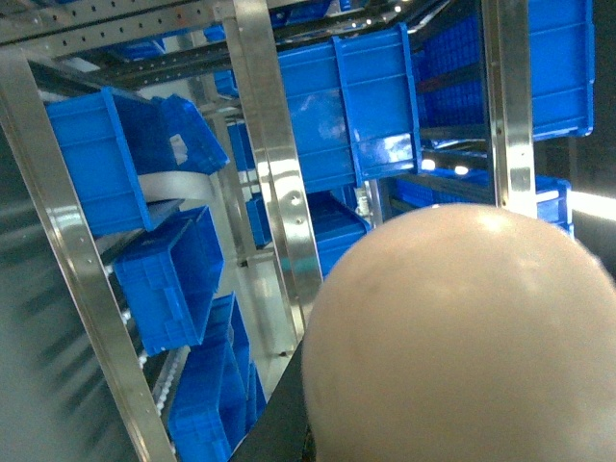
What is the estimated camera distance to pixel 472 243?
0.07 meters

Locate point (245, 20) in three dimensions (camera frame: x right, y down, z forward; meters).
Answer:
(-0.154, -0.486, 0.851)

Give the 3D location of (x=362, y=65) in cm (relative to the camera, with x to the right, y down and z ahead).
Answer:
(10.9, -40.4, 89.4)

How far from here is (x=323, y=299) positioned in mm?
80

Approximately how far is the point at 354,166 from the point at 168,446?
986 millimetres

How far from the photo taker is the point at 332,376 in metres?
0.07

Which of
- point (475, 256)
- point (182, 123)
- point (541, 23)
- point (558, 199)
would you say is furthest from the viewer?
point (182, 123)

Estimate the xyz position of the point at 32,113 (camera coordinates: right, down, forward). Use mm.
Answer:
(-648, -290, 879)

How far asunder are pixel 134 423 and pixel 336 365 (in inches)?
50.44

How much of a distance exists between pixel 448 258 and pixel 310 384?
3.6 centimetres

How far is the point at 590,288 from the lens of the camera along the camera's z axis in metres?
0.06

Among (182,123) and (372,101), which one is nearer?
(372,101)

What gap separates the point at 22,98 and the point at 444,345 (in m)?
1.11

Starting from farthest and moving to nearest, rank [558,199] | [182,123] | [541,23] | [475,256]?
[182,123]
[558,199]
[541,23]
[475,256]

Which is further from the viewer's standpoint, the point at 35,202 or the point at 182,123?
the point at 182,123

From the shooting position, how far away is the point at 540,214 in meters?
1.02

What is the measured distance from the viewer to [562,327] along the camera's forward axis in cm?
6.1

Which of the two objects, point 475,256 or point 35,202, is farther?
point 35,202

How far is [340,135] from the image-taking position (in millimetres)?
927

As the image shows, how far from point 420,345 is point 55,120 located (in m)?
1.08

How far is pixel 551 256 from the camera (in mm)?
67

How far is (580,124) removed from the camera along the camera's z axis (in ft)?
3.05
